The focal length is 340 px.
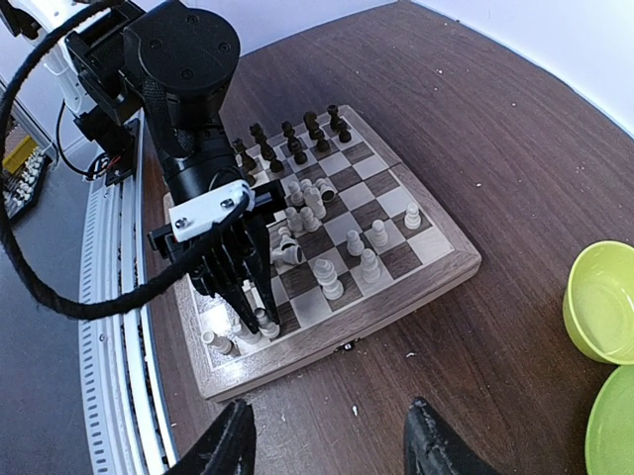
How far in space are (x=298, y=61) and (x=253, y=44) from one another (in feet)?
0.63

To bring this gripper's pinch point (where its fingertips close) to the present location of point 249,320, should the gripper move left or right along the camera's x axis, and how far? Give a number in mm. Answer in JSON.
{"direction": "left", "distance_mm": 56}

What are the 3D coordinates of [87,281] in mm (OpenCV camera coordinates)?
(-346, 69, 411)

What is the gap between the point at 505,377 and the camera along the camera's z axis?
9.56 inches

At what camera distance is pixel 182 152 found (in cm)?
21.3

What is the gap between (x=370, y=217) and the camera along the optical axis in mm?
334

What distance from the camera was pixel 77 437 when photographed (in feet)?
0.92

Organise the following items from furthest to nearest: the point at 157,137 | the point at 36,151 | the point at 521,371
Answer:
the point at 36,151
the point at 521,371
the point at 157,137

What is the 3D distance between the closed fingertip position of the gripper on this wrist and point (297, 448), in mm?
207

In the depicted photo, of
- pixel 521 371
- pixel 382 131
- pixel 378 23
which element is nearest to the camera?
pixel 521 371

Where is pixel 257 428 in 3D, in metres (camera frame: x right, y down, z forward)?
(-0.059, 0.176, 0.268)

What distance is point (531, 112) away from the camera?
40.0 centimetres

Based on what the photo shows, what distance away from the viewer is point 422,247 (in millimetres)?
302

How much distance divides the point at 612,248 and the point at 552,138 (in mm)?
205

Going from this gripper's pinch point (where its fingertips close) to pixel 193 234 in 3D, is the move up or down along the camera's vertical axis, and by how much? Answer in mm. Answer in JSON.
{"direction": "up", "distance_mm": 55}

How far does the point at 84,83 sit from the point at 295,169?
252 mm

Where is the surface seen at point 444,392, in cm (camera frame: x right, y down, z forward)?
(10.4, 13.3, 25.1)

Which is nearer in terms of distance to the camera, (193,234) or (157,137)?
(193,234)

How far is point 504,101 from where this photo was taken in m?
0.42

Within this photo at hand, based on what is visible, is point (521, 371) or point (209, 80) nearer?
point (209, 80)

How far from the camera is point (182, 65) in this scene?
0.495 ft

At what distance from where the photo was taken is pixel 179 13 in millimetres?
151

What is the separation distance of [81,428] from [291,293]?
1.046 feet

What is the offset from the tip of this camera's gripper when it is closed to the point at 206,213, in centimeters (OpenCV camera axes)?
(-6.1, -6.6, 7.4)

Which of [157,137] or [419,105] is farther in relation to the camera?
[419,105]

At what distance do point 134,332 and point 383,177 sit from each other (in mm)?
343

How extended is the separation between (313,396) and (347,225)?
0.548 feet
